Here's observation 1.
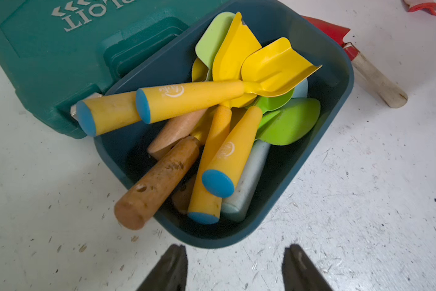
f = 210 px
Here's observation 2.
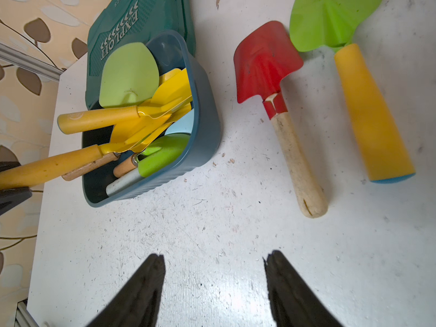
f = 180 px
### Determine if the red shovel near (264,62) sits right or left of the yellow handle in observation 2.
left

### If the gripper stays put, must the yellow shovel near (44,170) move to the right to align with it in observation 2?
yep

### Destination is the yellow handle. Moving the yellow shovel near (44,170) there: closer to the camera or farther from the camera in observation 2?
closer

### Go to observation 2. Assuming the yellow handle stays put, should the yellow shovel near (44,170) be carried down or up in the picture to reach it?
up

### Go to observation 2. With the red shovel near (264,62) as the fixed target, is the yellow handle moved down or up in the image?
up

